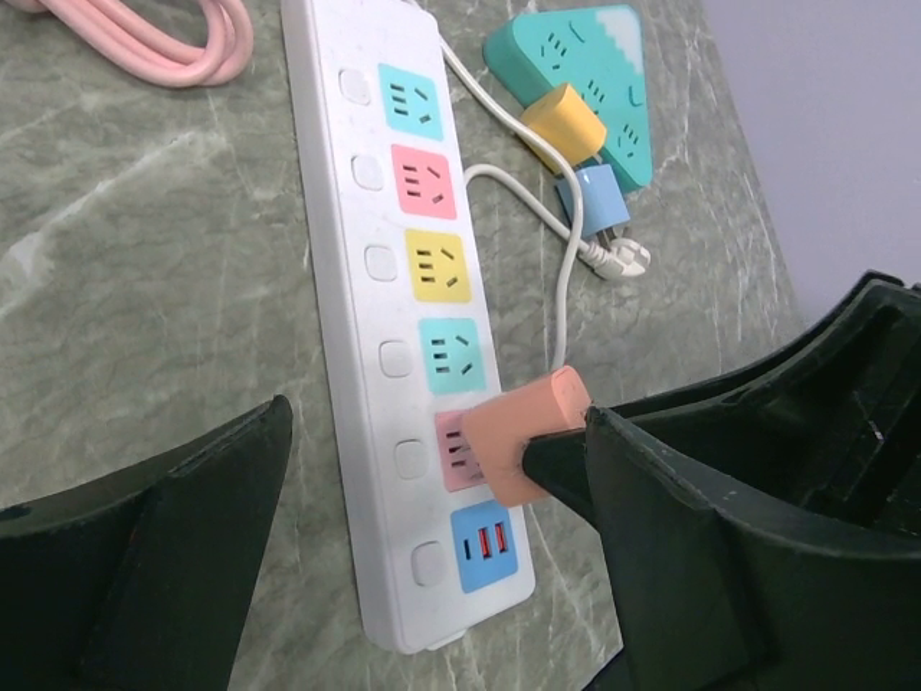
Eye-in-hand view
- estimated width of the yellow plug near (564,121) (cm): 3.1
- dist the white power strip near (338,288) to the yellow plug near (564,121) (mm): 200
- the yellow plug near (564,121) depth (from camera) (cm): 34.8
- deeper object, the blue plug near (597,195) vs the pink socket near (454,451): blue plug
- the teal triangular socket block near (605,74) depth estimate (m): 0.389
